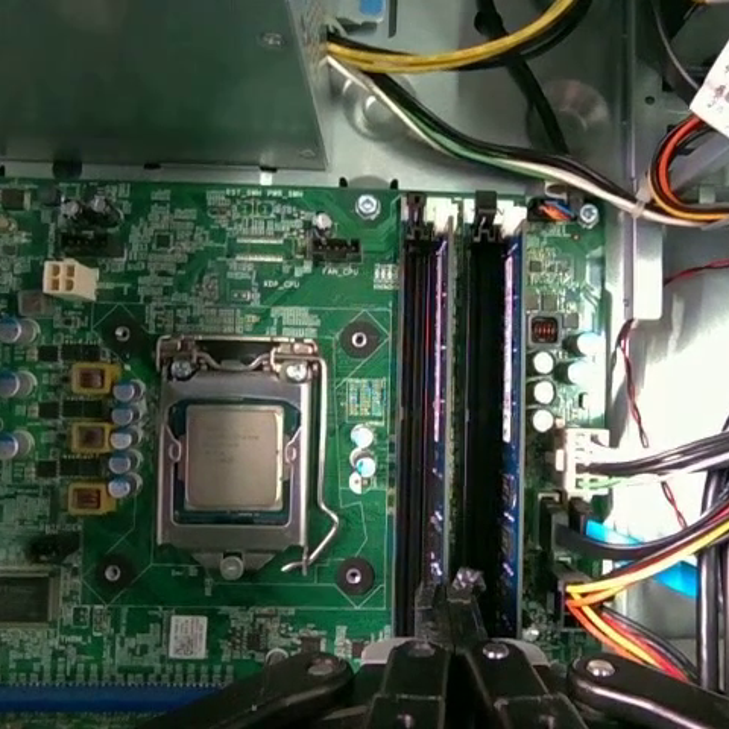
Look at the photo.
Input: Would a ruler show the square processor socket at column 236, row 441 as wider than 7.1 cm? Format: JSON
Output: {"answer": false}
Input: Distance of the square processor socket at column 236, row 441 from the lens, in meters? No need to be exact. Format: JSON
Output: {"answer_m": 0.18}
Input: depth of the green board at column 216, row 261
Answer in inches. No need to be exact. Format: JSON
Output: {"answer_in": 8}
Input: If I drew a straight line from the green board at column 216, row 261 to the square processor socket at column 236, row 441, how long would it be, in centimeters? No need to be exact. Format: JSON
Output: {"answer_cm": 6}
